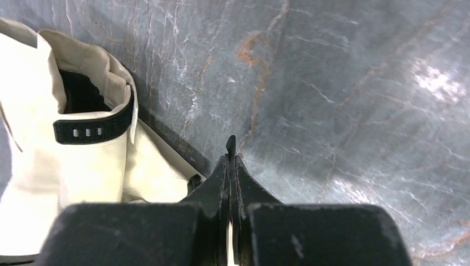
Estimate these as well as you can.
### How far left or right should I steer the arm to line up with the black strap located at (85, 131)? Tell me briefly.
Roughly 8.9 centimeters left.

### How far forward is the black strap located at (85, 131), measured from the fingertips along where the gripper points? Tell me briefly.
I'd say 1.1 centimeters.

